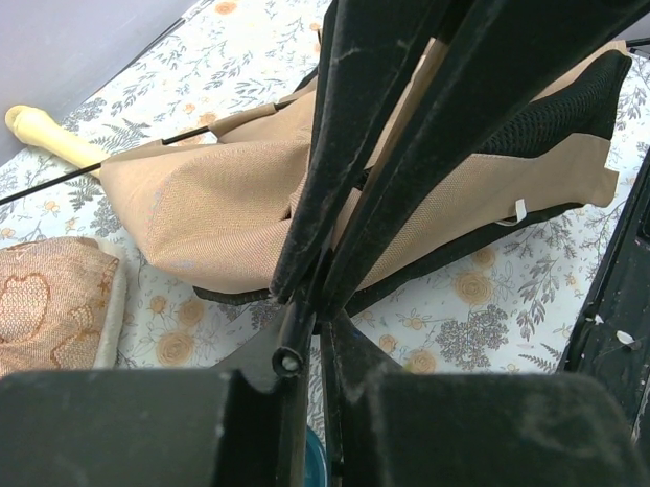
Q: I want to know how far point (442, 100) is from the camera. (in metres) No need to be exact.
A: That's 0.06 m.
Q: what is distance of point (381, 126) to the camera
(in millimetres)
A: That's 68 mm.
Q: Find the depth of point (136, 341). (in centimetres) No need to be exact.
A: Depth: 43 cm.
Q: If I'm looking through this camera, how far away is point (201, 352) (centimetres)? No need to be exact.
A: Depth: 42 cm.
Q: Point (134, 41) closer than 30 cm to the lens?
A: no
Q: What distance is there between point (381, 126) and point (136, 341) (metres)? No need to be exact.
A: ~0.43 m
